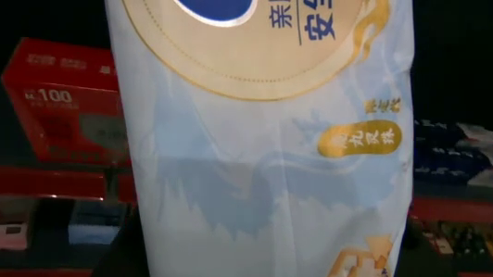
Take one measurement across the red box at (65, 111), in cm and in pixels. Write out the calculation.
Real size ≈ 12.3 cm
Edge pixels: (64, 161), (68, 44)
Apparent size = √((68 − 64)² + (161 − 44)²) = 117 px
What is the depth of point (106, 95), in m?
0.280
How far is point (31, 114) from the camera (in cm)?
28.7
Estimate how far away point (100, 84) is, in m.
0.278
